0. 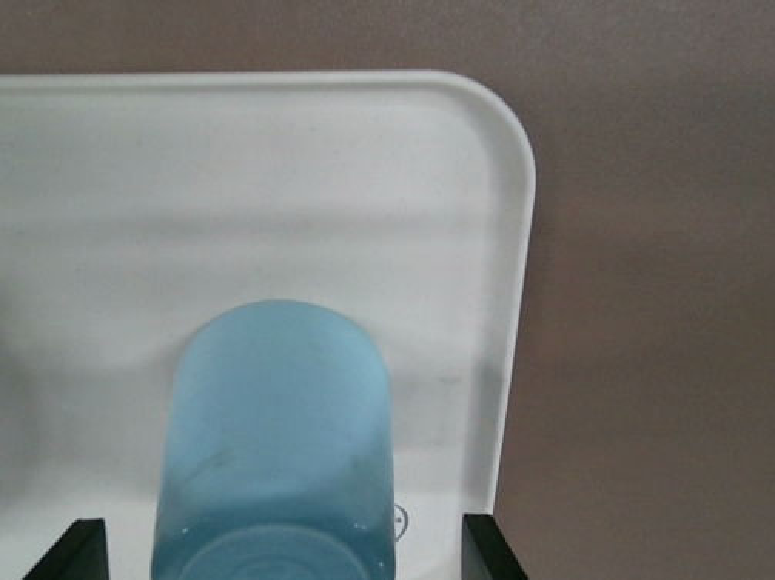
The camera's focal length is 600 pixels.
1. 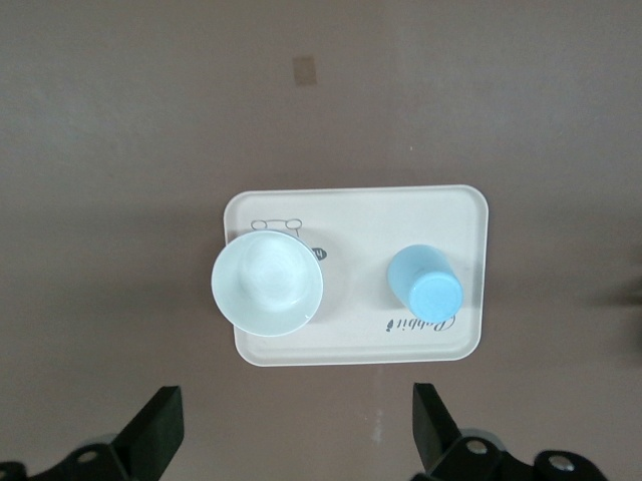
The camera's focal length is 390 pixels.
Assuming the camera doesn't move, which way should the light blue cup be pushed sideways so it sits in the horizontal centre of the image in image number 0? right
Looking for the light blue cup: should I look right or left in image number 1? right
